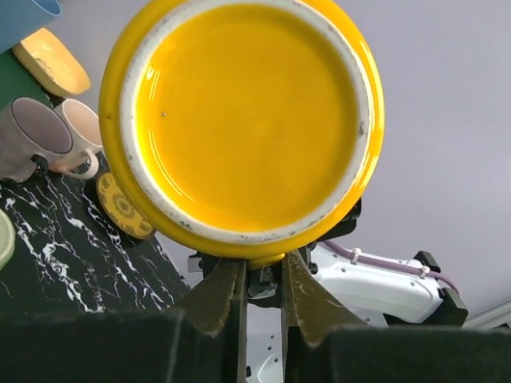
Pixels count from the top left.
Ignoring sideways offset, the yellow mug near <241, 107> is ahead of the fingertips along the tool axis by 0.010 m.
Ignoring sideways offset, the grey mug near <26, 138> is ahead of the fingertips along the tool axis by 0.276 m.
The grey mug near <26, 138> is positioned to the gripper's left.
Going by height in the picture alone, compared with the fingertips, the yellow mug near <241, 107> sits higher.
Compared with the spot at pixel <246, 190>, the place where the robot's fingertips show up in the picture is lower.
